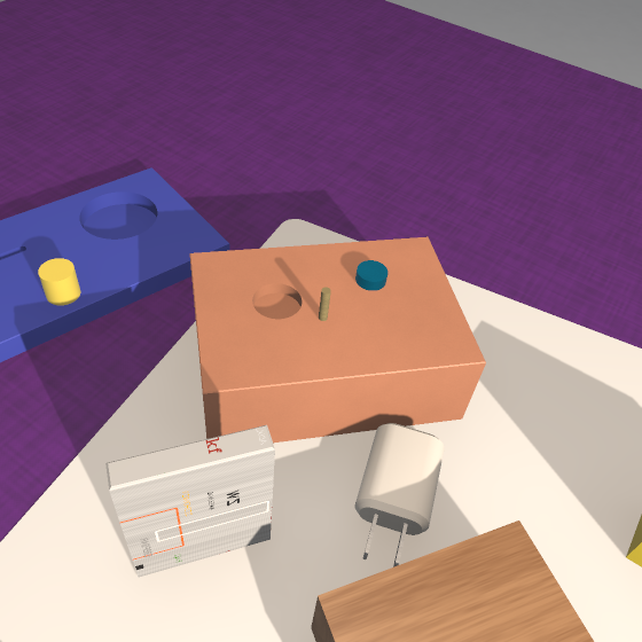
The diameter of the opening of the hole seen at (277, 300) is 2.3 centimetres.
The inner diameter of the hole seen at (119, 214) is 4.5 centimetres.
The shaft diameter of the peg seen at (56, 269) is 1.7 centimetres.
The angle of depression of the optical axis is 47 degrees.
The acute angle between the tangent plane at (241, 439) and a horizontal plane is 0 degrees.
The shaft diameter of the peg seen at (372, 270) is 1.5 centimetres.
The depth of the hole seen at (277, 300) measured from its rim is 0.7 centimetres.
